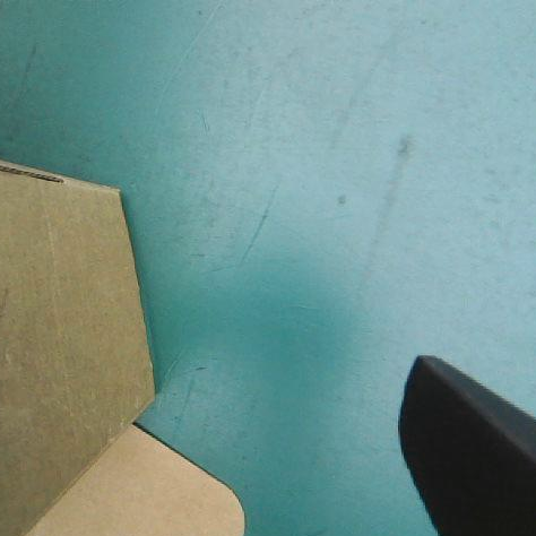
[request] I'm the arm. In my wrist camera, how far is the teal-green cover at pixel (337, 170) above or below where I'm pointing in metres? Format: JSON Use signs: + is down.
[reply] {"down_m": -0.012}
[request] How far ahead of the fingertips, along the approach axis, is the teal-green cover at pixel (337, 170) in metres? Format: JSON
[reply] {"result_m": 0.162}
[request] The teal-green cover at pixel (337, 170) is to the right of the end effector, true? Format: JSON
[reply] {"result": true}
